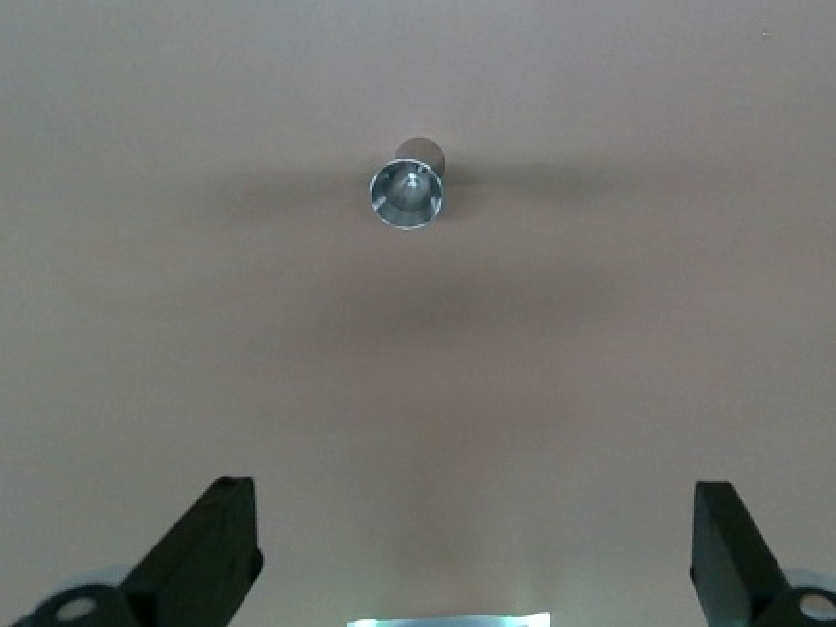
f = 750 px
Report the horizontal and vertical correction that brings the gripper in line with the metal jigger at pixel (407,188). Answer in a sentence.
The move is 7.1 cm left and 4.7 cm up.
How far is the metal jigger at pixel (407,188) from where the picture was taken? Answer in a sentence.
The camera is 50.6 cm from the metal jigger at pixel (407,188).
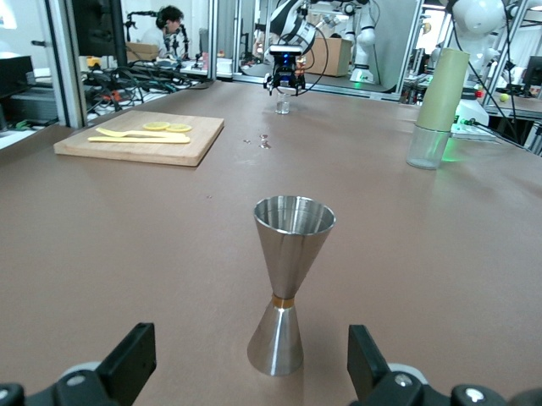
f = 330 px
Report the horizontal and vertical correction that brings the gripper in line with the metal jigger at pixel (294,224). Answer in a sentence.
The move is 2.3 cm right and 4.7 cm up.
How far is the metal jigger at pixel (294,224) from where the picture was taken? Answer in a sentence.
The camera is 20.6 cm from the metal jigger at pixel (294,224).
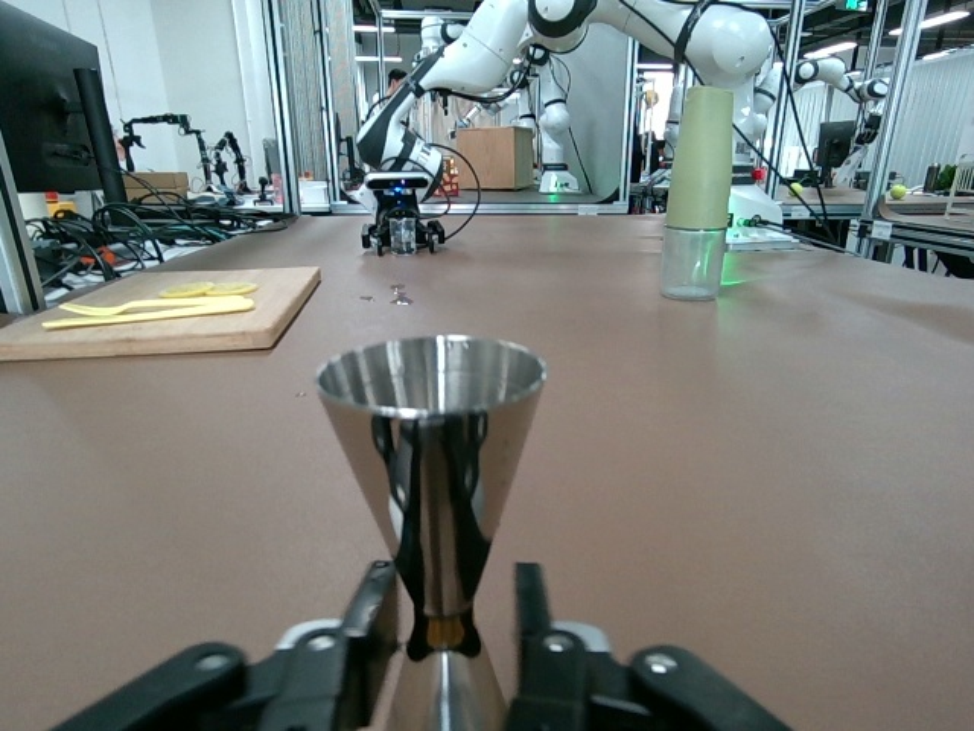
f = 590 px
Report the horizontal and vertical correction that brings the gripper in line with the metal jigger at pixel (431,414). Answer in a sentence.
The move is 0.0 cm left and 5.9 cm up.
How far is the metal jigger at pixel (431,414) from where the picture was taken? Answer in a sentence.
The camera is 10.7 cm from the metal jigger at pixel (431,414).
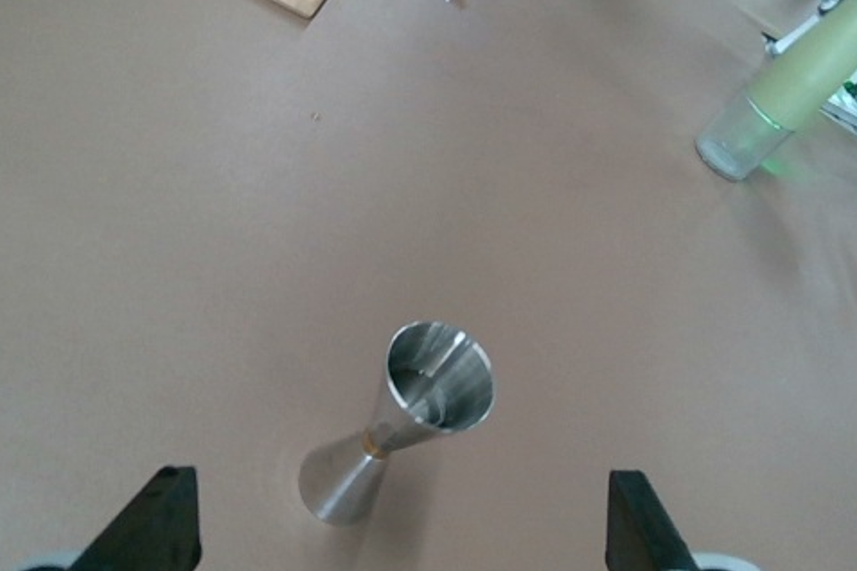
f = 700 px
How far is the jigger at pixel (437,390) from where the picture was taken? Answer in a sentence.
The camera is 29.3 cm from the jigger at pixel (437,390).
